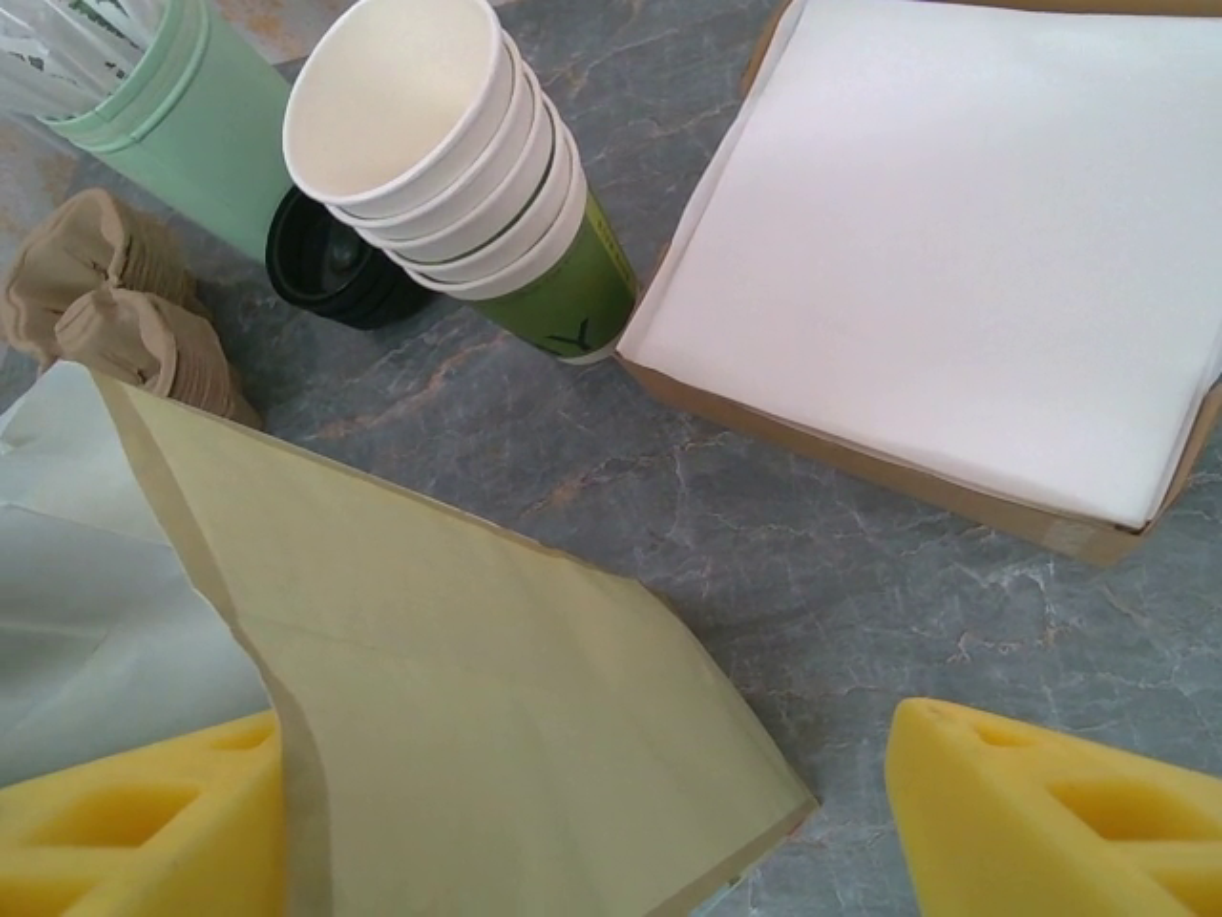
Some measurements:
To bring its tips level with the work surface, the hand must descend 237 millimeters.
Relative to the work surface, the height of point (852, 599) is 0 millimeters.
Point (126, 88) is 154 millimeters above the work surface.
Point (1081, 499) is 49 millimeters above the work surface.
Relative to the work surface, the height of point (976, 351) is 46 millimeters.
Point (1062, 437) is 47 millimeters above the work surface.
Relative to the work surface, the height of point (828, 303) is 47 millimeters.
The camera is 329 millimeters above the work surface.
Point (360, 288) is 49 millimeters above the work surface.
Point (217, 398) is 52 millimeters above the work surface.
